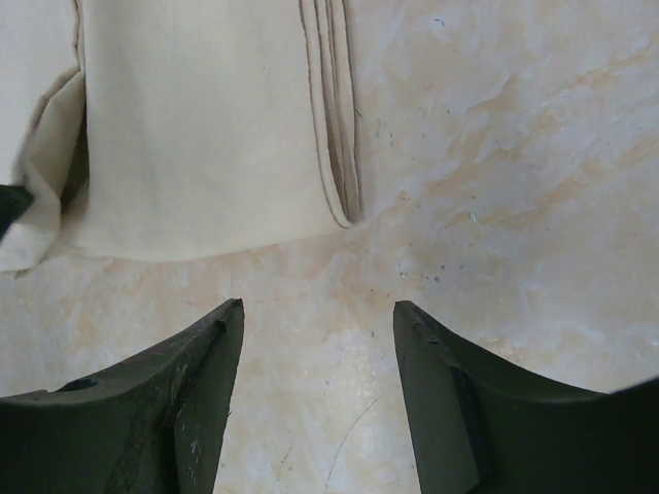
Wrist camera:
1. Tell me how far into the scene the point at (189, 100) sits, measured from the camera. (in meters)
around 0.313 meters
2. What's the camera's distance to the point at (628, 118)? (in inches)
around 7.0 inches
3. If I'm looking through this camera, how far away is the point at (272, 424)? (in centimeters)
around 29.9 centimeters
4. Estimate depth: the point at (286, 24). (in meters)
around 0.273 meters
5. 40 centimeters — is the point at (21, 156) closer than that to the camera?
yes
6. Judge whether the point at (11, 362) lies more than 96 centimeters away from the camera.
no
